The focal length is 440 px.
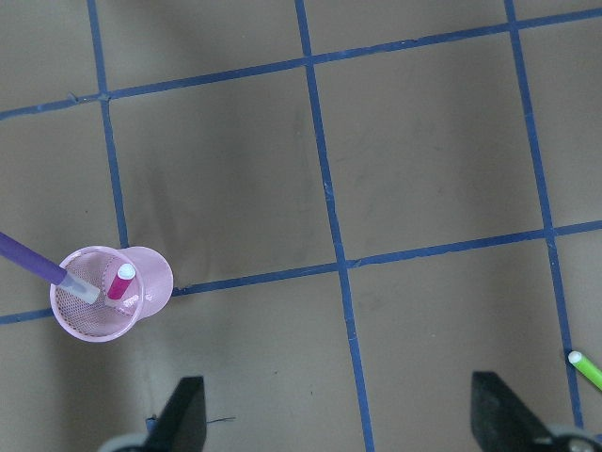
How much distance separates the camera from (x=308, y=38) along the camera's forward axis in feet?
1.659

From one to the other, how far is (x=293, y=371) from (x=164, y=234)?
218 mm

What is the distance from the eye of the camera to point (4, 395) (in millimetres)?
515

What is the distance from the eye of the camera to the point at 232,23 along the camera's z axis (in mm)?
508

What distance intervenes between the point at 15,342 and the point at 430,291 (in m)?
0.489

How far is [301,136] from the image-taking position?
505 millimetres

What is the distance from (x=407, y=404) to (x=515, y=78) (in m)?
0.391

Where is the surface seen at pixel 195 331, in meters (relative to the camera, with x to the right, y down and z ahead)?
(-0.125, 0.122, 0.507)

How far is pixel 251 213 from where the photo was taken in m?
0.506

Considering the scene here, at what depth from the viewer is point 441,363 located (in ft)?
1.630

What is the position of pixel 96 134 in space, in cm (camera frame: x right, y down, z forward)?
(-24.2, -10.8, 51.3)

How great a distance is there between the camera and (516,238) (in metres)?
0.495

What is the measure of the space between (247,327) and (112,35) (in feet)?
1.236

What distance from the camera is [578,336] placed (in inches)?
19.36

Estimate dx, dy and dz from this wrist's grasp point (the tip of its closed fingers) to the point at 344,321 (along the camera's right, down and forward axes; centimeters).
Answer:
(3.6, 5.2, 34.1)

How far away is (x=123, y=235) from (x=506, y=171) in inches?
17.57

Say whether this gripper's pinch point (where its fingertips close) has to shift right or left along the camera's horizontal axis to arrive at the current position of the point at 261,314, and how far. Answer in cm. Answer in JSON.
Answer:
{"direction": "left", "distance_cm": 6.0}

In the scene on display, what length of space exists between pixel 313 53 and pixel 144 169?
0.781ft

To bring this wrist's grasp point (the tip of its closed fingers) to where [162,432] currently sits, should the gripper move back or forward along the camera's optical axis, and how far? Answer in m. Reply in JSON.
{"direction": "back", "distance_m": 0.049}

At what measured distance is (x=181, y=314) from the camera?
50.7cm

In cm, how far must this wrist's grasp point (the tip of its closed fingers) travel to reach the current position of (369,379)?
36.5

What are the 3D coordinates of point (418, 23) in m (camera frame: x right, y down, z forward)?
(0.132, -0.233, 0.502)
